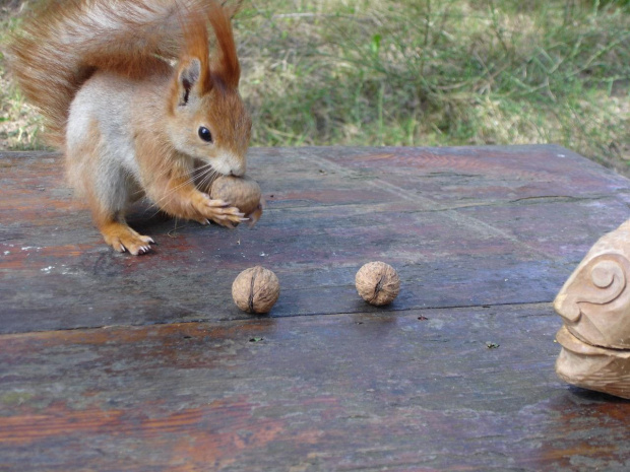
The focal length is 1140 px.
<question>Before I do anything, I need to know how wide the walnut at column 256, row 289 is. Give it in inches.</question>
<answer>1.3in</answer>
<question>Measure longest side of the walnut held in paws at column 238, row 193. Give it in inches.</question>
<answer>1.5in</answer>
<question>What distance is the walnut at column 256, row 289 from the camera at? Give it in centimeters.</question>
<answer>75.5cm</answer>
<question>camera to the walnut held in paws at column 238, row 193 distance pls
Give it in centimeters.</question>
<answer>85.8cm</answer>
